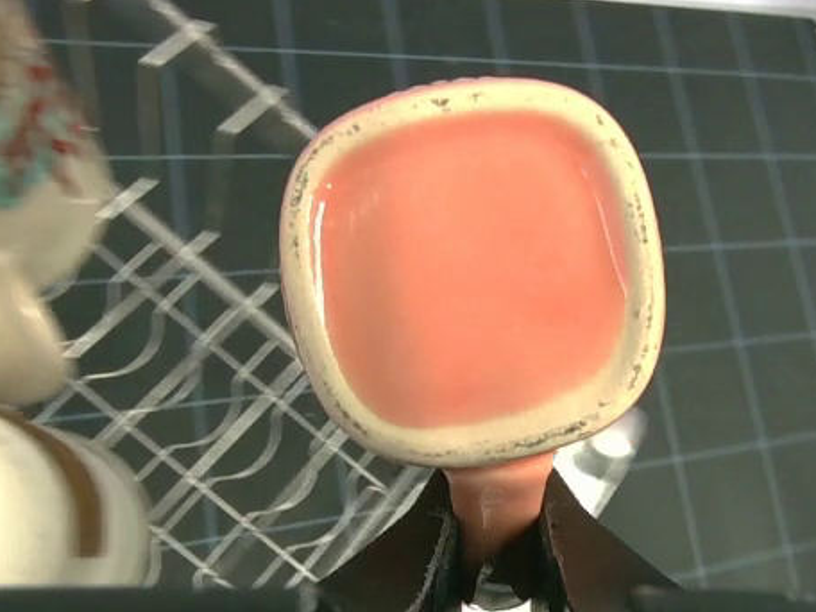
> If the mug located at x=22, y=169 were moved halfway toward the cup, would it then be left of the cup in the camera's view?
yes
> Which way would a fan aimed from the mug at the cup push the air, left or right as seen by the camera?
right
